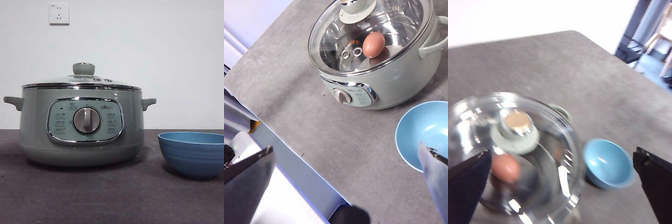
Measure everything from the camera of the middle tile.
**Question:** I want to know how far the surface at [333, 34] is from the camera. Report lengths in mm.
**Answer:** It's about 463 mm away.

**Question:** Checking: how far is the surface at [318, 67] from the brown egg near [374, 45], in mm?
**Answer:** Just about 123 mm.

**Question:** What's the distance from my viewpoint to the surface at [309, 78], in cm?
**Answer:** Estimated at 59.7 cm.

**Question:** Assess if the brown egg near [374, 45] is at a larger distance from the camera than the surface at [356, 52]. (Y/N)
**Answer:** N

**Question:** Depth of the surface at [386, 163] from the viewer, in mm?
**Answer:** Somewhere near 379 mm.

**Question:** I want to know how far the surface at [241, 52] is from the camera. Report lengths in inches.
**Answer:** The surface at [241, 52] sits about 59.2 in away.

